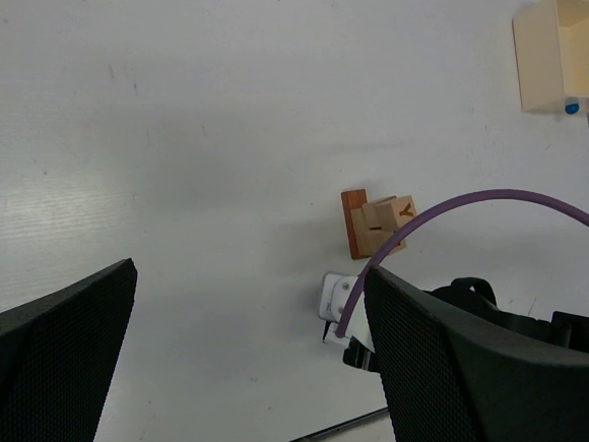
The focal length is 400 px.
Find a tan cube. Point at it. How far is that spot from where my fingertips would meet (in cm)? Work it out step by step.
Where the fingertips would meet: pixel (246, 267), depth ≈ 14.9 cm
Tan cube: pixel (398, 211), depth ≈ 42.9 cm
Forward = object depth - fingertip depth = 42.9 - 14.9 = 28.0 cm
Right of the fingertips ≈ 15.3 cm
Down from the fingertips ≈ -2.7 cm
Straight-line distance = sqrt(forward^2 + right^2 + down^2) = sqrt(28.0^2 + 15.3^2 + (-2.7)^2) = 32.0 cm
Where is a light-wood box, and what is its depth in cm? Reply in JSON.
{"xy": [551, 29], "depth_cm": 61.8}
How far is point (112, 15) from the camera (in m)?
0.439
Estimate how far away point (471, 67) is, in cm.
63.2
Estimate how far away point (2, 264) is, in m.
0.383
